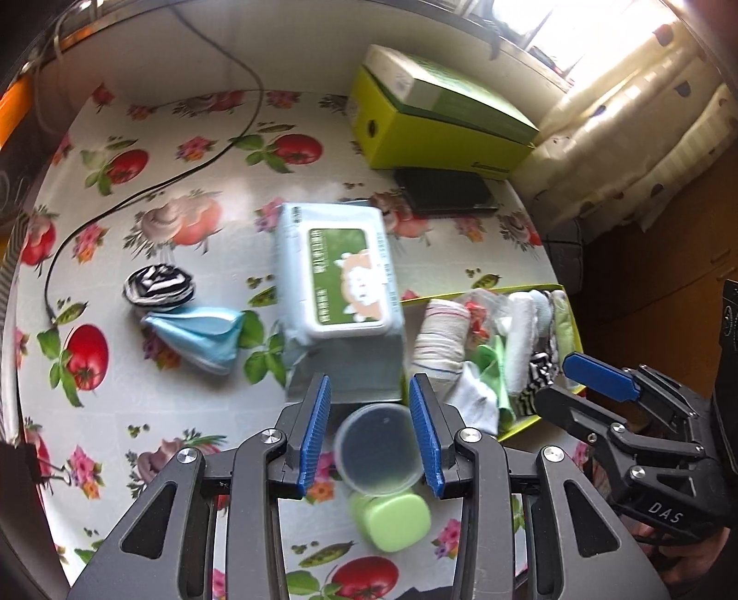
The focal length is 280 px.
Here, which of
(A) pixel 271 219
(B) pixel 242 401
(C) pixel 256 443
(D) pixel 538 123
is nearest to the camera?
(C) pixel 256 443

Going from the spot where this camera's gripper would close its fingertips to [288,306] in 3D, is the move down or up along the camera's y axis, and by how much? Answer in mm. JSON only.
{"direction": "up", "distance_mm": 37}

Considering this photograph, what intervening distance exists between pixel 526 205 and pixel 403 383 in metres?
0.456

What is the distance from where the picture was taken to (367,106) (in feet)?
1.019

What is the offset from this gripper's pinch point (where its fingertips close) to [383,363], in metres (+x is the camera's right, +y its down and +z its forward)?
(0.013, 0.007, 0.090)

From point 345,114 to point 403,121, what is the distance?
16.4cm

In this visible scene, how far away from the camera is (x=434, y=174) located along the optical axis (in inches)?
14.57

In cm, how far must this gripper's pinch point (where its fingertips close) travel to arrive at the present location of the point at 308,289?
9.4

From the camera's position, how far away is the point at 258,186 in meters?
0.290

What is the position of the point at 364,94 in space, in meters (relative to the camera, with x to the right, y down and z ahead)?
(-0.004, -0.298, 0.310)

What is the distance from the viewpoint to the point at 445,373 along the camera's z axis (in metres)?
0.235

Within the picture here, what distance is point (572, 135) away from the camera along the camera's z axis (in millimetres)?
336

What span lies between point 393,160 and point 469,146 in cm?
11.7

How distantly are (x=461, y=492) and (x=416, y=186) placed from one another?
0.358 meters

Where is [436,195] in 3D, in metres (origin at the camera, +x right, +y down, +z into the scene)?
(0.094, -0.154, 0.355)

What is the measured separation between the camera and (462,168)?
390 millimetres

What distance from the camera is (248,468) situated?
0.207 feet

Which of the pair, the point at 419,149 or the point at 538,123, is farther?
the point at 538,123

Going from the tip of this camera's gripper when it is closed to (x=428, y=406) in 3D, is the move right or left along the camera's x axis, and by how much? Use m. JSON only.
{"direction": "right", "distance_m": 0.022}

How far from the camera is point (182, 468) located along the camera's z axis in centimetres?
5.8

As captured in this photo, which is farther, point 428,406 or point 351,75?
point 351,75

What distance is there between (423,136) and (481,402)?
1.025ft

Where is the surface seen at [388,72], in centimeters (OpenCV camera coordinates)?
(2.6, -28.7, 25.4)

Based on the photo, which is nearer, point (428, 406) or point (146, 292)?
point (428, 406)

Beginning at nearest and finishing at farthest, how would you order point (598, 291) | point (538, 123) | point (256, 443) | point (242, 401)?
point (256, 443) → point (242, 401) → point (538, 123) → point (598, 291)

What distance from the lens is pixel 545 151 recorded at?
1.241ft

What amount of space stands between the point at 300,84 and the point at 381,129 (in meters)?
0.199
